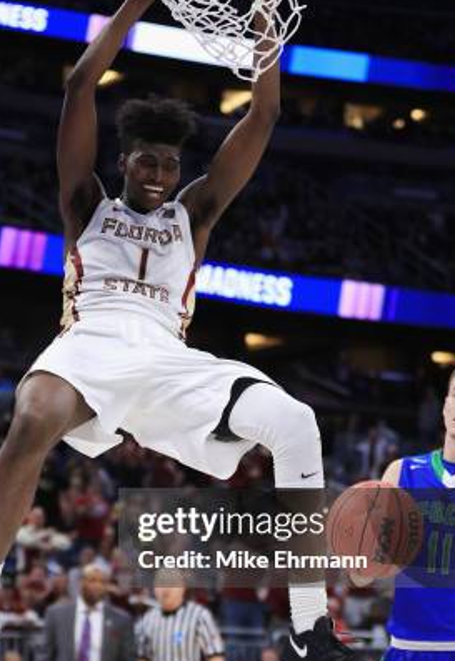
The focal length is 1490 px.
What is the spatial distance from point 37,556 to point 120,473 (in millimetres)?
4548

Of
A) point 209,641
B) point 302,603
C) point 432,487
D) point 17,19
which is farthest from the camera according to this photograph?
point 17,19

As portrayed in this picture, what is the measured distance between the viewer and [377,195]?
32.4m

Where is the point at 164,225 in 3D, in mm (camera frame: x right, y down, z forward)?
(-239, -395, 5632)

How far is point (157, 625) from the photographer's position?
39.5 feet

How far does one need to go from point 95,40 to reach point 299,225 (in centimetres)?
2373

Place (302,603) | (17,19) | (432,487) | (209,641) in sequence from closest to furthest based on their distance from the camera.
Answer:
1. (302,603)
2. (432,487)
3. (209,641)
4. (17,19)

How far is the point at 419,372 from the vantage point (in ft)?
104

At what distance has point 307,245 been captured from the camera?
2820 cm

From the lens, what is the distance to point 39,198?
86.7ft

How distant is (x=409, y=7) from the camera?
32.7 meters

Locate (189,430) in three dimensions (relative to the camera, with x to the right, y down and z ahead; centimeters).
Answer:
(-14, 35, 529)

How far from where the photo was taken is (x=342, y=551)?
19.7 feet

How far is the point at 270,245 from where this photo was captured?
1091 inches

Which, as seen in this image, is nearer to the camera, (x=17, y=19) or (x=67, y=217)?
(x=67, y=217)

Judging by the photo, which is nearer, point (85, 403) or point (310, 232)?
point (85, 403)

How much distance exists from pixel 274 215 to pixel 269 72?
23.2m

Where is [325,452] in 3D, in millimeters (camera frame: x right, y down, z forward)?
(1677, 2076, 25497)

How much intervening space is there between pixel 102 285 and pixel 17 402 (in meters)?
0.58

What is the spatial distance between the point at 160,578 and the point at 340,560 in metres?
3.20

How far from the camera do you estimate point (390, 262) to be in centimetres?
2911

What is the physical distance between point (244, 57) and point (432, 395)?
23345 mm

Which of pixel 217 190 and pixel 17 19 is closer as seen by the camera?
pixel 217 190
